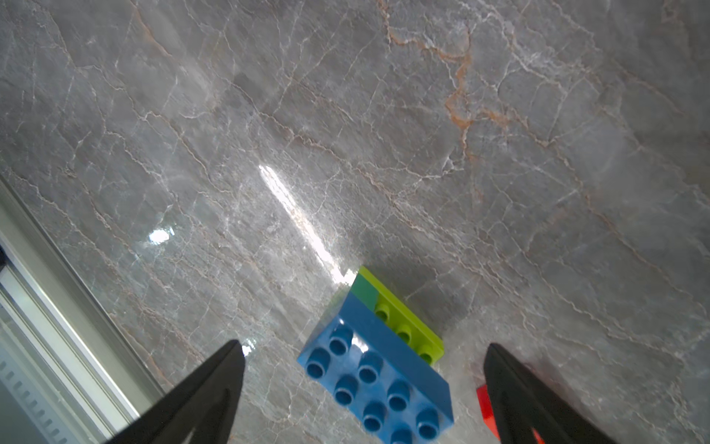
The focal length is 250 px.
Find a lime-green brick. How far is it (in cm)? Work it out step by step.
Pixel: (390, 310)
Opposite edges: (356, 277), (440, 357)
Apparent size = sqrt((440 - 356)**2 + (357 - 277)**2) = 116 px
True size ~ 6.3 cm
Depth = focal length * true size / apparent size = 250 * 6.3 / 116 = 13.6 cm
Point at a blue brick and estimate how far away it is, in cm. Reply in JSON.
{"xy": [378, 380], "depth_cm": 10.2}
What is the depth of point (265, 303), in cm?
16.7
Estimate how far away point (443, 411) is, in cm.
10.2
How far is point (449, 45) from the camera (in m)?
0.118
